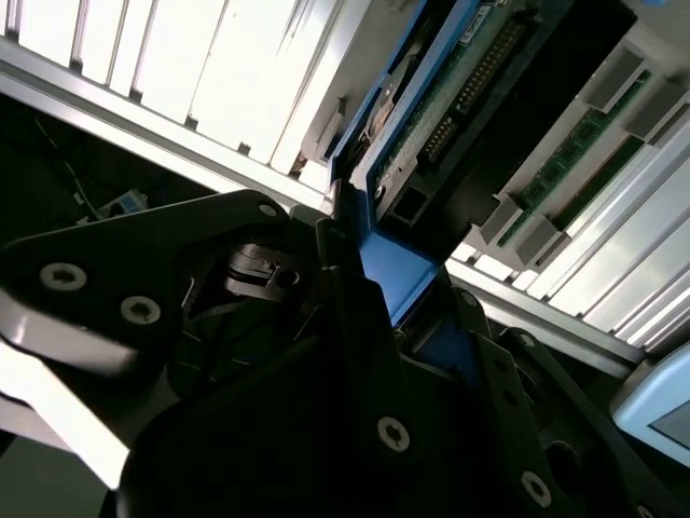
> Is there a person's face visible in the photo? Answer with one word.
No
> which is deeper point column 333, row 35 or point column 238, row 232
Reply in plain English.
It would be point column 333, row 35.
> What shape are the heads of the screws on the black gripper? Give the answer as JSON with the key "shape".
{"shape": "round"}
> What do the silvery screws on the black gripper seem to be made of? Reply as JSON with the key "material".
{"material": "metal"}
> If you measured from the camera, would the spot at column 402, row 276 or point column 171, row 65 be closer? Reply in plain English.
The spot at column 402, row 276 is the nearer one.
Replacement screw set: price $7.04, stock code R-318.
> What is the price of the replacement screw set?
It is $7.04.
